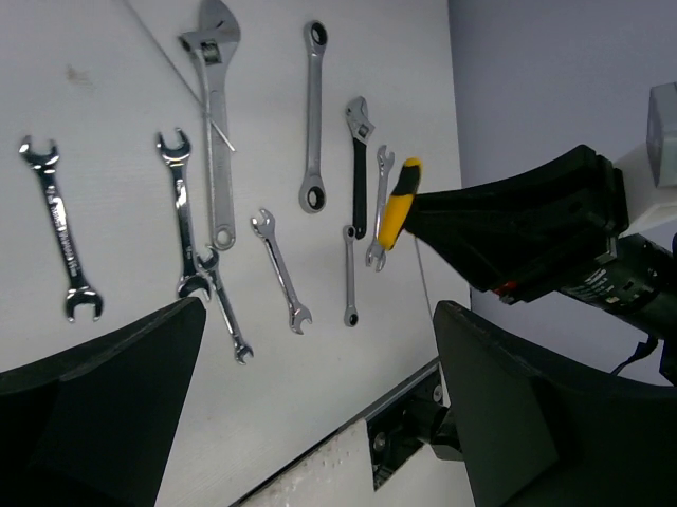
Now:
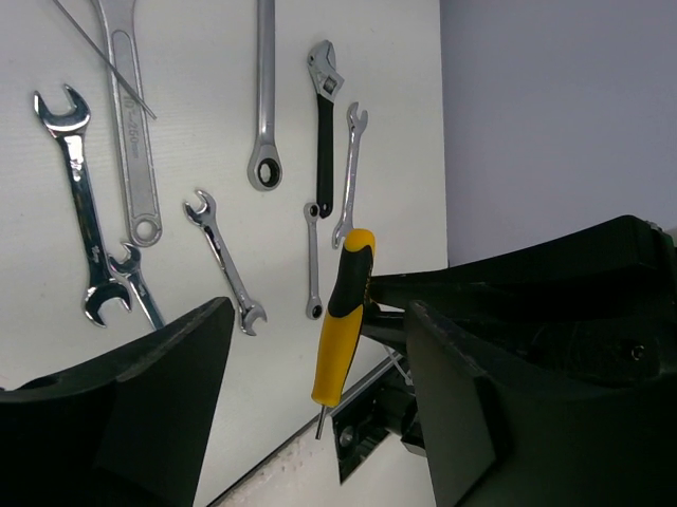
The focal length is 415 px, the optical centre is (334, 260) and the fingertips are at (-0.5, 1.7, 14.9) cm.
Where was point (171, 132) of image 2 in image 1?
[245, 164]
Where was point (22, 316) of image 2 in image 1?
[137, 295]
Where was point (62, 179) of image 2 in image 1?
[170, 195]
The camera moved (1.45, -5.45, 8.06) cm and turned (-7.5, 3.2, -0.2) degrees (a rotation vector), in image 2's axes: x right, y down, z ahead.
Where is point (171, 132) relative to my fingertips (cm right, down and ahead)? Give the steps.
In image 1: (245, 164)
Lens distortion: small
Without the rotation = (245, 164) rotated by (7.5, -3.2, 0.2) degrees = (217, 102)
Shift in x = 217 - 171 = 46 px
Pixels from centre = 217 - 334 = -117 px
Depth = (focal length · move right - pixels from centre · move ahead) / shift = (415 · 1.45 - (-117) · 8.06) / 46 = (601.75 - (-943.02)) / 46 = 1544.77 / 46 = 33.6 cm
Right of the camera = (x - centre x) · depth / focal length = (171 - 334) · 33.6 / 415 = -13.2 cm
Down from the camera = (y - centre y) · depth / focal length = (132 - 260) · 33.6 / 415 = -10.4 cm
From the fingertips = (right, down, depth) - fingertips = (-13.2, -10.4, 33.6) - (-0.5, 1.7, 14.9) = (-12.7, -12.1, 18.7) cm
If I closed now, would that point be between the fingertips? no
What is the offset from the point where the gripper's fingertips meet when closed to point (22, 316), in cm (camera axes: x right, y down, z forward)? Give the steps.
In image 1: (137, 295)
Lens distortion: small
Without the rotation = (137, 295) rotated by (7.5, -3.2, 0.2) degrees = (108, 240)
Shift in x = 108 - 22 = 86 px
Pixels from centre = 108 - 334 = -226 px
Depth = (focal length · move right - pixels from centre · move ahead) / shift = (415 · 1.45 - (-226) · 8.06) / 86 = (601.75 - (-1821.56)) / 86 = 2423.31 / 86 = 28.2 cm
Right of the camera ≈ -21.5 cm
Down from the camera ≈ 3.9 cm
From the fingertips = (right, down, depth) - fingertips = (-21.5, 3.9, 28.2) - (-0.5, 1.7, 14.9) = (-21.0, 2.2, 13.3) cm
If I closed now, would that point be between the fingertips? no
